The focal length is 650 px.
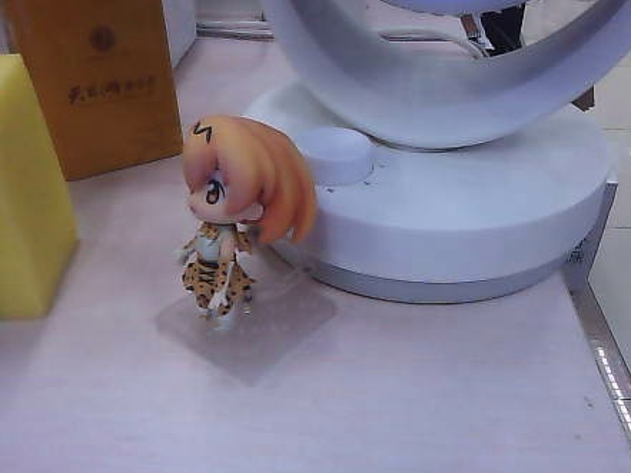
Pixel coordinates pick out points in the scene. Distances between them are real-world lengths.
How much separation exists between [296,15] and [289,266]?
139 millimetres

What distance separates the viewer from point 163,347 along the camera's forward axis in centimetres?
29.3

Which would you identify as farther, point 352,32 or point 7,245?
point 352,32

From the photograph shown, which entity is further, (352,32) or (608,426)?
(352,32)

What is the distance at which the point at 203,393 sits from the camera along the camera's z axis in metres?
0.270

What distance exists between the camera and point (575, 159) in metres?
0.333

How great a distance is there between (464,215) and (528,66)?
9.0 centimetres

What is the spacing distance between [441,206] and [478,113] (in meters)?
0.065

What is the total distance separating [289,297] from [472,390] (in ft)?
0.329

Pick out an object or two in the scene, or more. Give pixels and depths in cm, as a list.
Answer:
- white fan (458, 145): 33.8 cm
- small orange-haired figurine (236, 223): 27.4 cm

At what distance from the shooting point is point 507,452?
0.242 meters

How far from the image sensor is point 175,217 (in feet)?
1.268

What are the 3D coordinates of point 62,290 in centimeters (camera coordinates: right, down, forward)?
(-12.5, 2.7, 33.1)

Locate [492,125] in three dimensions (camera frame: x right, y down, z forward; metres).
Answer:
(0.090, -0.057, 0.330)

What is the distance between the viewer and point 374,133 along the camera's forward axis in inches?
13.63

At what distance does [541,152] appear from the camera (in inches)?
13.24

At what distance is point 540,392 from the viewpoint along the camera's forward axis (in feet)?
0.875

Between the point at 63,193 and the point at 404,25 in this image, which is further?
the point at 404,25
